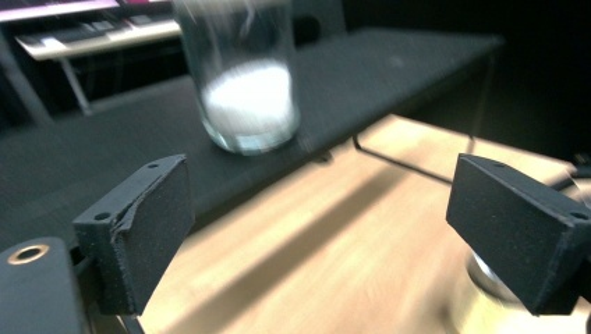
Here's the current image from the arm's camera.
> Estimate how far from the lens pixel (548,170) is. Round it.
Pixel (548,170) appears at a camera distance of 0.44 m.
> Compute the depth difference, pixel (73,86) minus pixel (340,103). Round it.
The depth of pixel (73,86) exceeds that of pixel (340,103) by 1.22 m.
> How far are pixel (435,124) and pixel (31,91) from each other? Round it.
As the crow flies, pixel (435,124) to pixel (31,91) is 1.82 m.
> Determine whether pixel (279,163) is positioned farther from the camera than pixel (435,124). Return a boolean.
false
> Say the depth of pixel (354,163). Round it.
Pixel (354,163) sits 0.49 m from the camera.
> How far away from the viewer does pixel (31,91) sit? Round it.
The depth of pixel (31,91) is 1.47 m.
